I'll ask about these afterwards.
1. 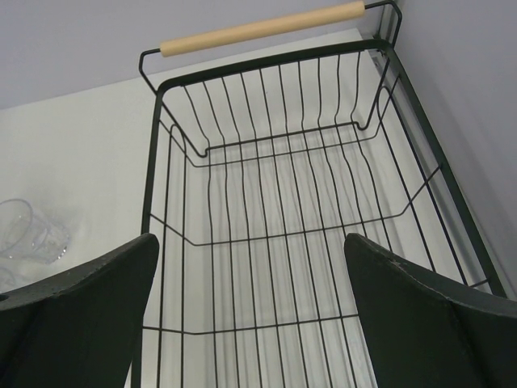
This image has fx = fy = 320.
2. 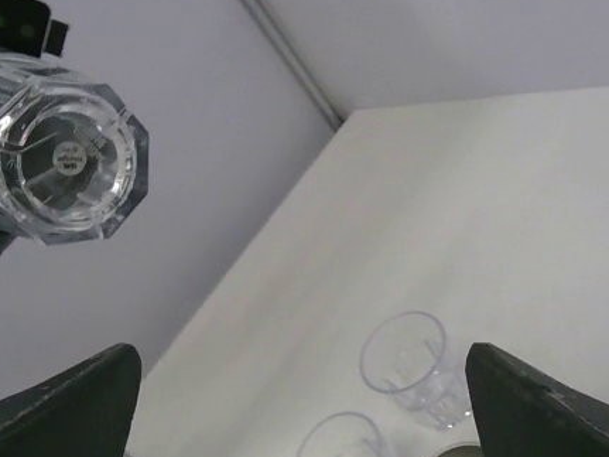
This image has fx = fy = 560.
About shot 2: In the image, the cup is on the right.
